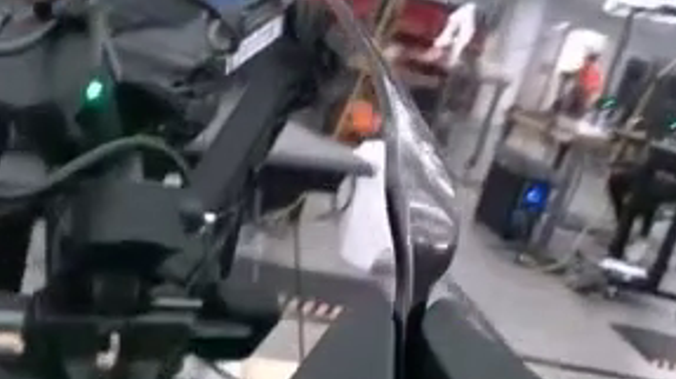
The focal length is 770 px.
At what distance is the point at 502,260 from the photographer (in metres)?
4.61

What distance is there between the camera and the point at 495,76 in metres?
4.81

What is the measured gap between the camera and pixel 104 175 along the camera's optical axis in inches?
15.79

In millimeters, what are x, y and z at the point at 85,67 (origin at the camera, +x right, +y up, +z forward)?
(-133, 65, 402)

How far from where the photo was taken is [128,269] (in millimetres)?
396

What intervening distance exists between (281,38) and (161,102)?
144 millimetres

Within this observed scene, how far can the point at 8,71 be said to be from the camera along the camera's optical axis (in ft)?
1.32

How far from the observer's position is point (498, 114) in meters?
4.85

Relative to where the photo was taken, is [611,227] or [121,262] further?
[611,227]

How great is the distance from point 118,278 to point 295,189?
787 millimetres

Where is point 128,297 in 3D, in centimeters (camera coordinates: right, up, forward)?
(-11.0, -5.7, 39.7)

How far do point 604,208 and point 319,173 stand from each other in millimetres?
3970

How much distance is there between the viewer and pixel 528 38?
4.75 meters

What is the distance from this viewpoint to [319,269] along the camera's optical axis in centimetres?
350.4

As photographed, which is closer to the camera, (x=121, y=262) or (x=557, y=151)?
(x=121, y=262)

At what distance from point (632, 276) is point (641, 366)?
98.8cm

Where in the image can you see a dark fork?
(403, 203)
